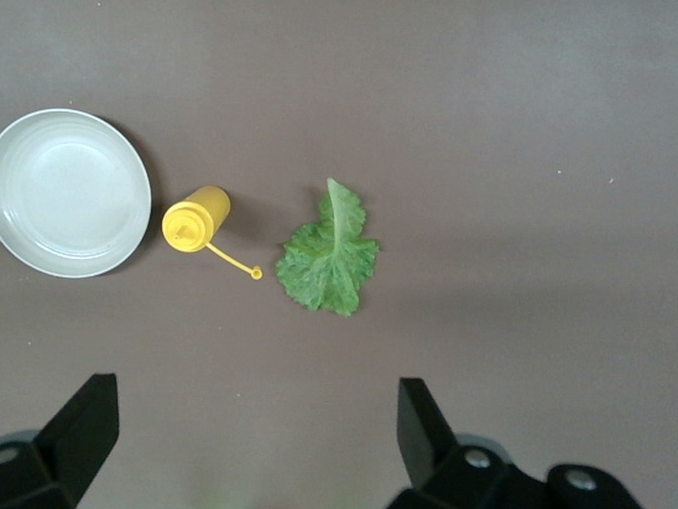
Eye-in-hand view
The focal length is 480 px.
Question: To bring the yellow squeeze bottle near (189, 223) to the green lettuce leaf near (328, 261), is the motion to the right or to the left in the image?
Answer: Right

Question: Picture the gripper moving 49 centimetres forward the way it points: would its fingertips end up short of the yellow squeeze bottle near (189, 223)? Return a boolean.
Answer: False

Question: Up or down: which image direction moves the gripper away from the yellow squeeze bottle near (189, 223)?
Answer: Down

